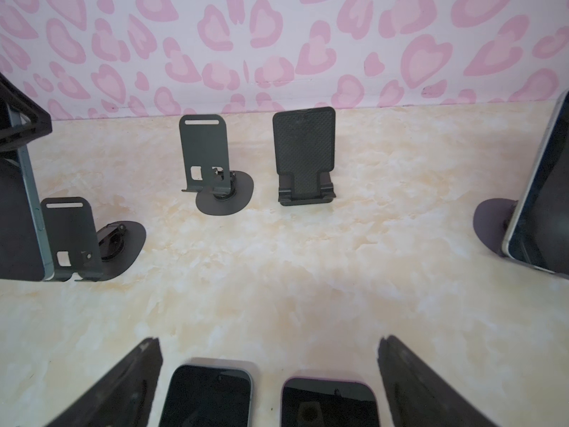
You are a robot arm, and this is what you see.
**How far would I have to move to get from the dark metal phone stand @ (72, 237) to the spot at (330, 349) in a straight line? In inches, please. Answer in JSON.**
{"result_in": 10.6}

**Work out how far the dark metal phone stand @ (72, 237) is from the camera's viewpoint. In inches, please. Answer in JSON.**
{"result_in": 8.9}

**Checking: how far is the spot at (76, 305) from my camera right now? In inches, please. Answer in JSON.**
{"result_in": 9.7}

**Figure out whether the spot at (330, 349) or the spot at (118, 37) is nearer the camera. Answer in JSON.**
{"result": "spot at (330, 349)"}

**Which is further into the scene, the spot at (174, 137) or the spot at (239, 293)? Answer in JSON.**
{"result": "spot at (174, 137)"}

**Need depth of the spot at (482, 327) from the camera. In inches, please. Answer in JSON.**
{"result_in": 8.5}

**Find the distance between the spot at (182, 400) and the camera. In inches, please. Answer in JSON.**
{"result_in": 7.3}

